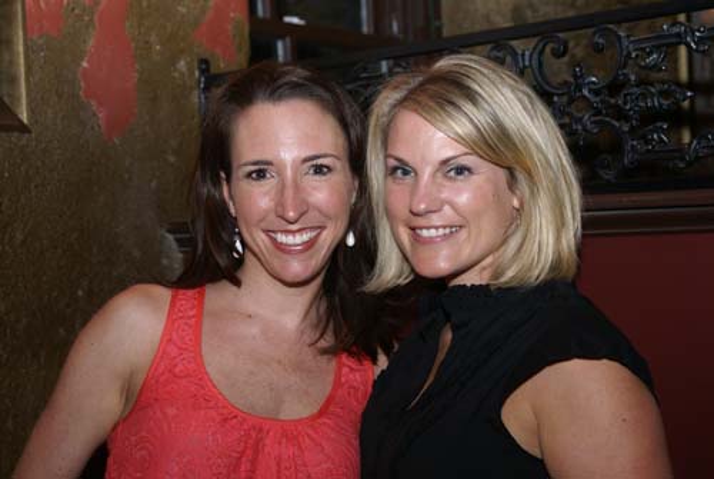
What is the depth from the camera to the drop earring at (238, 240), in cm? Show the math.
Edges: (238, 228), (238, 258)
Real span across the view ≈ 3.3 cm
Span in the image = 258 − 228 = 30 px
Focal length ≈ 1330 px
Depth = focal length × real span ÷ span in the image = 1330 × 3.3 ÷ 30 = 146.3 cm
